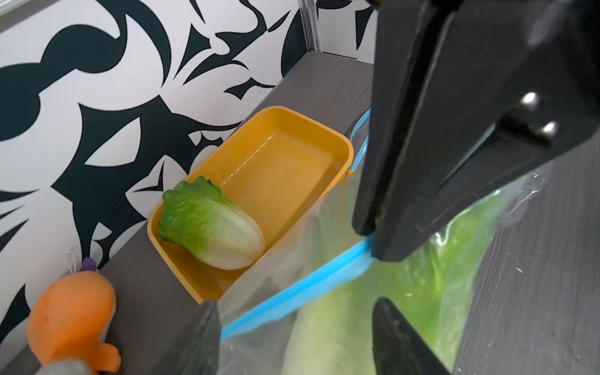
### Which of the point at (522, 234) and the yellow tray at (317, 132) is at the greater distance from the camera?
The yellow tray at (317, 132)

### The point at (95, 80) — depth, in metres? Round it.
0.44 m

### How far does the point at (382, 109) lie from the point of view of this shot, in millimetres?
93 mm

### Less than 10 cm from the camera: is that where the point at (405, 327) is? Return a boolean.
True

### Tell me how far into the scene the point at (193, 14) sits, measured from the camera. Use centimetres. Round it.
52 cm

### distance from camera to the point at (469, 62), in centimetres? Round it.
7 cm

